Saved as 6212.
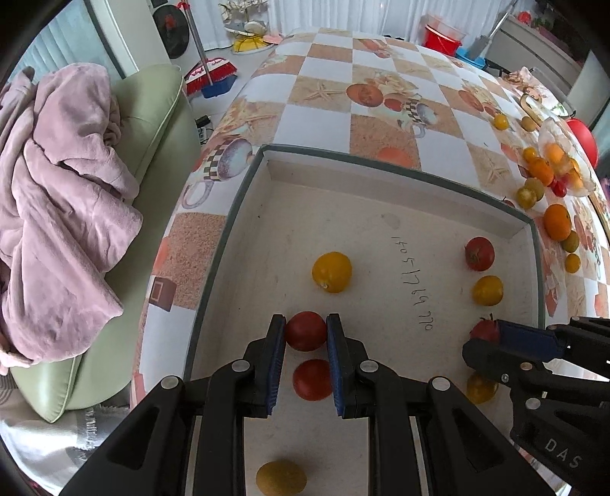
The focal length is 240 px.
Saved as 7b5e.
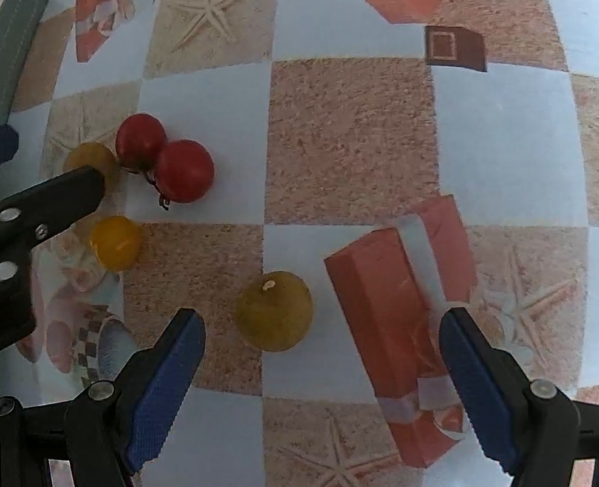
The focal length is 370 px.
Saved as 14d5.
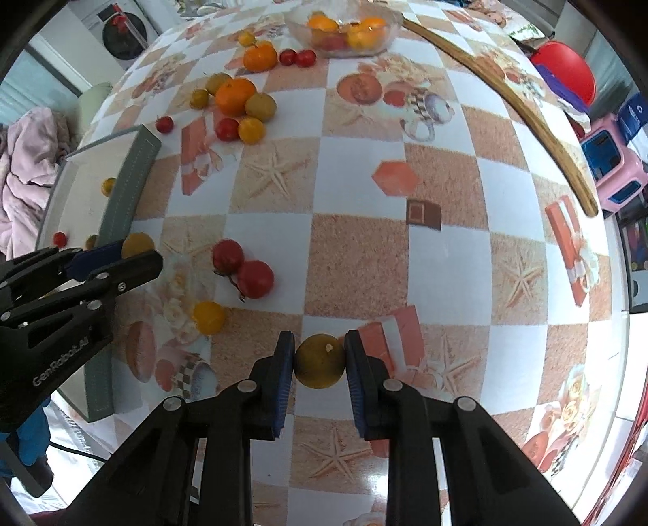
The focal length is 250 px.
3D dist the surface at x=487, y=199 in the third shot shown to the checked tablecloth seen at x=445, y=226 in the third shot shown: 5 centimeters.
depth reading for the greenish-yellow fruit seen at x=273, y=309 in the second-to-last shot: 11 centimeters.
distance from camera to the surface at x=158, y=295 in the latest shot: 17 centimeters.
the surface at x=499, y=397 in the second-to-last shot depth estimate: 7 centimeters.
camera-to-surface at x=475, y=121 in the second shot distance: 12 centimeters.
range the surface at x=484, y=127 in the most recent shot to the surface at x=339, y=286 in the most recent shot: 20 centimeters.
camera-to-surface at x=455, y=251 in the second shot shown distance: 12 centimeters.
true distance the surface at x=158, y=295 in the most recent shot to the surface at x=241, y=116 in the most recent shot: 17 centimeters.
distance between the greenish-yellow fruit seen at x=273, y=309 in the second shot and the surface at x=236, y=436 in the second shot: 7 centimeters.
